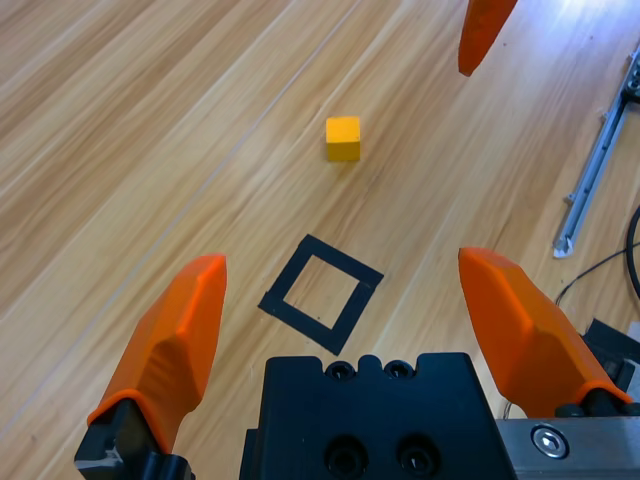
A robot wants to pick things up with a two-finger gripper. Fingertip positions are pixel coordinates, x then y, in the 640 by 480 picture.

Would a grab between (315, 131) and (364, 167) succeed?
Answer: Yes

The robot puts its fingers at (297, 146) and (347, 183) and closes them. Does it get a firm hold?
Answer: No

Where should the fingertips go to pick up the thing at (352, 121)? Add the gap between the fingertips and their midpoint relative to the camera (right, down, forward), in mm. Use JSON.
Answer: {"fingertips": [[320, 145], [367, 143]], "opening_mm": 59, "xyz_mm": [32, -125, 500]}

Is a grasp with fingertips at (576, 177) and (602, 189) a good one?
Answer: No

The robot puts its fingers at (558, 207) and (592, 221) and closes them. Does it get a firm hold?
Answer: Yes

